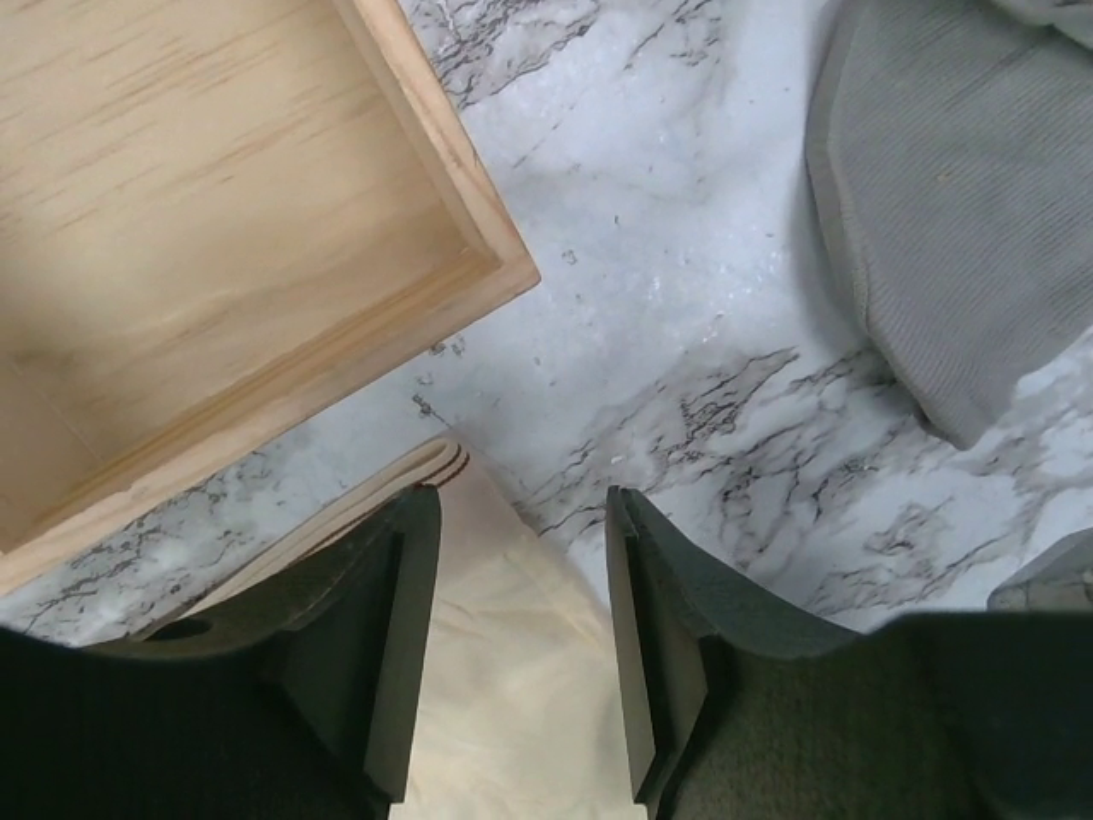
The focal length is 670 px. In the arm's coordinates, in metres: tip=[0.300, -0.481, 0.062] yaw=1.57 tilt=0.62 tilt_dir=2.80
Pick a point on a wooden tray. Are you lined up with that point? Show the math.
Wooden tray: pixel (251, 214)
Going straight down, the gripper lands at: (493, 442)
Gap right in the picture ≈ -0.055 m
Gap up in the picture ≈ 0.062 m
Picture right, in the arm's axes = (cos(yaw), sin(yaw)) = (cos(1.57), sin(1.57)) = (0.001, 1.000)
Picture up, in the arm's axes = (-sin(yaw), cos(yaw)) = (-1.000, 0.001)
Move = gap right × picture right + gap up × picture up = -0.055 × (0.001, 1.000) + 0.062 × (-1.000, 0.001) = (-0.062, -0.055) m
New position = tip + move = (0.300, -0.481) + (-0.062, -0.055) = (0.238, -0.536) m
Length of the move = √((-0.062)² + (-0.055)²) = 0.083 m
Lined up (within 0.02 m)? 0.083 ≥ 0.02, so no
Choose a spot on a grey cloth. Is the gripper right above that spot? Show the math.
Grey cloth: pixel (950, 146)
Going straight down, the gripper lands at: (493, 442)
Gap right in the picture ≈ 0.120 m
Gap up in the picture ≈ 0.079 m
Picture right, in the arm's axes = (cos(yaw), sin(yaw)) = (cos(1.57), sin(1.57)) = (0.001, 1.000)
Picture up, in the arm's axes = (-sin(yaw), cos(yaw)) = (-1.000, 0.001)
Move = gap right × picture right + gap up × picture up = 0.120 × (0.001, 1.000) + 0.079 × (-1.000, 0.001) = (-0.079, 0.120) m
New position = tip + move = (0.300, -0.481) + (-0.079, 0.120) = (0.221, -0.361) m
Length of the move = √((-0.079)² + 0.120²) = 0.144 m
Lined up (within 0.02 m)? 0.144 ≥ 0.02, so no
